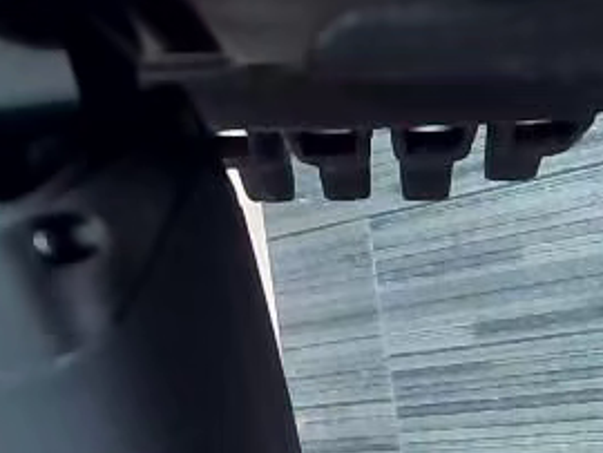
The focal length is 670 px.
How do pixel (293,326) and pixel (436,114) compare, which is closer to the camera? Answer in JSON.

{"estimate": "pixel (436,114)"}

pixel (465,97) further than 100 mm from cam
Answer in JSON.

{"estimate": false}

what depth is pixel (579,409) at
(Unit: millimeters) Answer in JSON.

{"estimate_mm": 570}

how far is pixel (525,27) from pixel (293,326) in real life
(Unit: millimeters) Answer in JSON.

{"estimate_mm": 667}

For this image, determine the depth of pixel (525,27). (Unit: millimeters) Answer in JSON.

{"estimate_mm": 54}

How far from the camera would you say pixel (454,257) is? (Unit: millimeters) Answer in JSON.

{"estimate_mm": 636}

